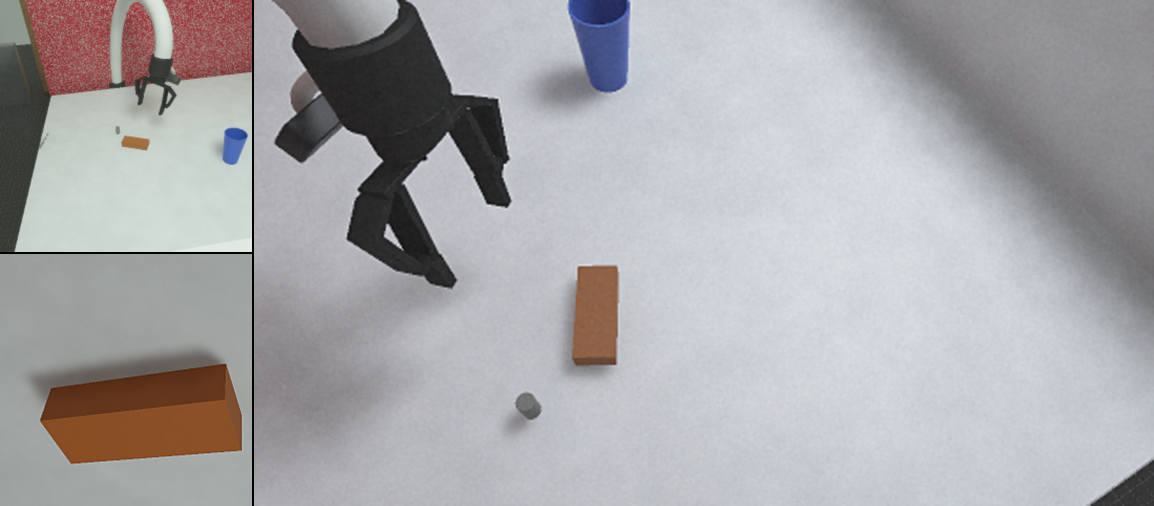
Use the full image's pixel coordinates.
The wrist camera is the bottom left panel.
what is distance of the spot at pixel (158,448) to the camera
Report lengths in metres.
0.256 m
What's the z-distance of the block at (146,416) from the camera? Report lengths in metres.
0.238 m
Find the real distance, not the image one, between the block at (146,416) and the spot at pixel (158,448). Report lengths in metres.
0.026 m
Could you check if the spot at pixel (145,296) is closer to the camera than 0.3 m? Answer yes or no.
yes
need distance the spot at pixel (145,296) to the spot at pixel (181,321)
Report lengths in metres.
0.020 m
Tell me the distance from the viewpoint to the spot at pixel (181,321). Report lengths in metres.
0.222 m
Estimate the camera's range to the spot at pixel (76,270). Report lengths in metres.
0.211 m
